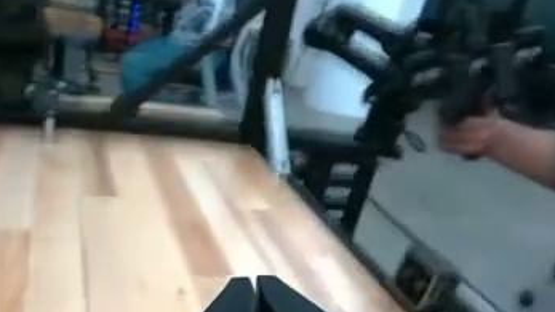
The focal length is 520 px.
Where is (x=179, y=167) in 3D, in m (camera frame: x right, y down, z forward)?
(-0.131, 0.015, 0.679)

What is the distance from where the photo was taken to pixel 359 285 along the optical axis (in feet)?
1.628

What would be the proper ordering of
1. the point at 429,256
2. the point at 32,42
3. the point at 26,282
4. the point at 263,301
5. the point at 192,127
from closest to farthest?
the point at 263,301 < the point at 26,282 < the point at 429,256 < the point at 32,42 < the point at 192,127

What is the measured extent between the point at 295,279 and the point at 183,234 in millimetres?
118

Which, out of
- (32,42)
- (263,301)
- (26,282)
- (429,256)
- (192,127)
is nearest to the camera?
(263,301)

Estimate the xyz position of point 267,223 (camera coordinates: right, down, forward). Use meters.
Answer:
(-0.012, 0.075, 0.577)

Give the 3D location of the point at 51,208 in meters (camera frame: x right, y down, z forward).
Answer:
(-0.222, 0.051, 0.483)

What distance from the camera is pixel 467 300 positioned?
45.8cm

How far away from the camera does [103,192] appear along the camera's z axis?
0.547 m

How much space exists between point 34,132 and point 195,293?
397mm

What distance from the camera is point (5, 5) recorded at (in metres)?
0.497

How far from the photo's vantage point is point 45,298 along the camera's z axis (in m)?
0.355

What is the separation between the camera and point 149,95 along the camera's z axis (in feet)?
2.523

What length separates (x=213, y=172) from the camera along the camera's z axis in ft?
2.261

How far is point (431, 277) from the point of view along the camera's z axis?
0.451 metres

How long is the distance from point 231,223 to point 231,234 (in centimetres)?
2.6

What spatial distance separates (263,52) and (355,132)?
26.1 cm

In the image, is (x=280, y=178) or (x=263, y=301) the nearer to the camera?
(x=263, y=301)

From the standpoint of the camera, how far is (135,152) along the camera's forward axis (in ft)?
2.247

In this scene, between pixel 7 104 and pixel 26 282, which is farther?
pixel 7 104

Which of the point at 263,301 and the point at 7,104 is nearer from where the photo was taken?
the point at 263,301

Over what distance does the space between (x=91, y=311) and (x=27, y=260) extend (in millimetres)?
84

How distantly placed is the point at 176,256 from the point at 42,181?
0.631 ft
